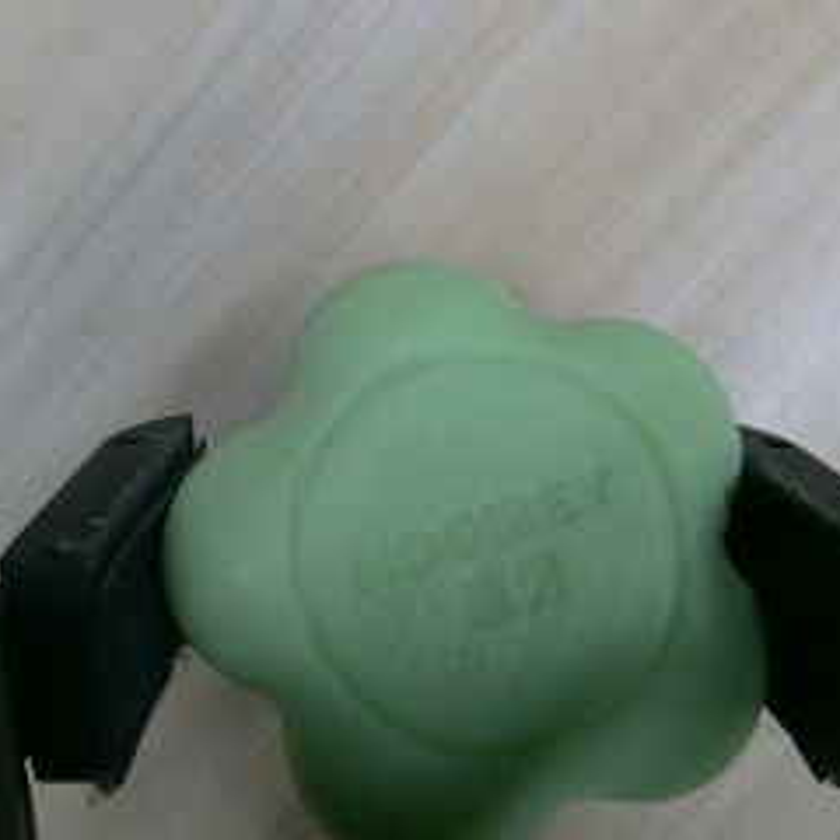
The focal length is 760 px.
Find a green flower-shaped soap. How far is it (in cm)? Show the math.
Pixel: (449, 572)
Endpoints: (171, 584), (724, 520)
Size in pixels = sqrt((724 - 171)^2 + (584 - 520)^2) = 557 px
Real size ≈ 5.7 cm
Distance from the camera = focal length * real size / size in pixels = 760 * 5.7 / 557 = 7.8 cm
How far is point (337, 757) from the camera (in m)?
0.075
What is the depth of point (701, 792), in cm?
12.6
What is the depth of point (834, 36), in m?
0.121
